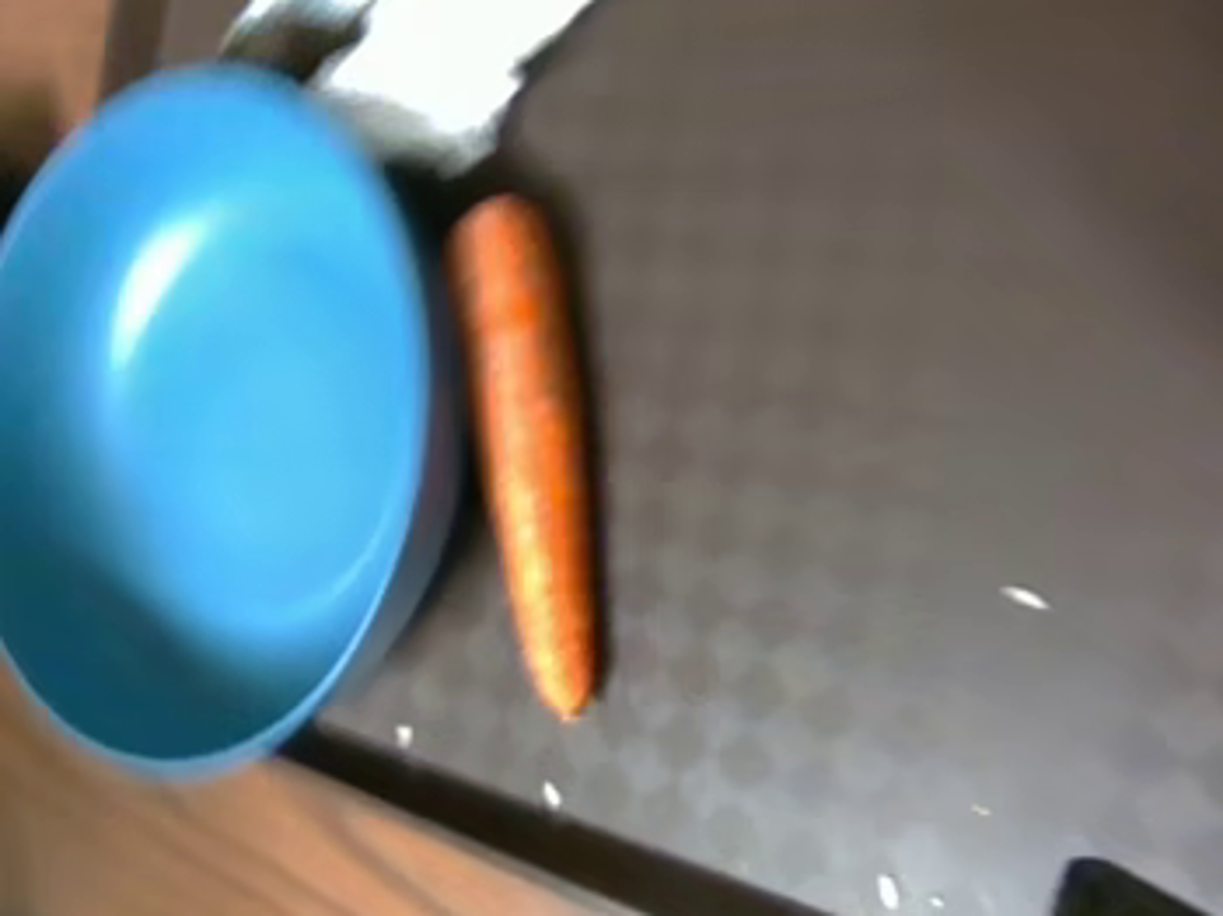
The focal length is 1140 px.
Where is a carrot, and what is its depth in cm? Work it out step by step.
Position in the image: (501, 249)
Endpoints: (496, 197), (574, 715)
Apparent size = sqrt((574 - 496)**2 + (715 - 197)**2) = 524 px
Real size ~ 13.7 cm
Distance = focal length * real size / apparent size = 1140 * 13.7 / 524 = 29.8 cm
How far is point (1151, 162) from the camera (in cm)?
23.2
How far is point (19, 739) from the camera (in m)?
0.45
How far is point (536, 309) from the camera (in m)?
0.29
